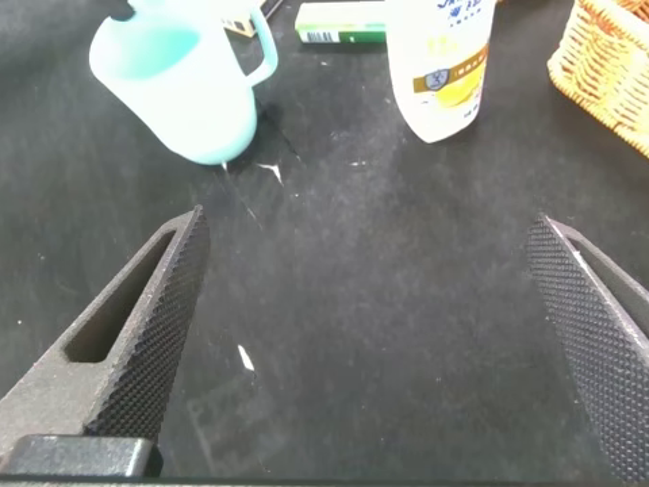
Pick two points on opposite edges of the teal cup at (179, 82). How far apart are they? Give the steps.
Actual size ≈ 10.6 cm
Edge pixels: (100, 82), (261, 82)
Size in the image = 261 − 100 = 161 px
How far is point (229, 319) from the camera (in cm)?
27.8
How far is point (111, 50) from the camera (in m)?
0.263
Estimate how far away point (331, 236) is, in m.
0.287
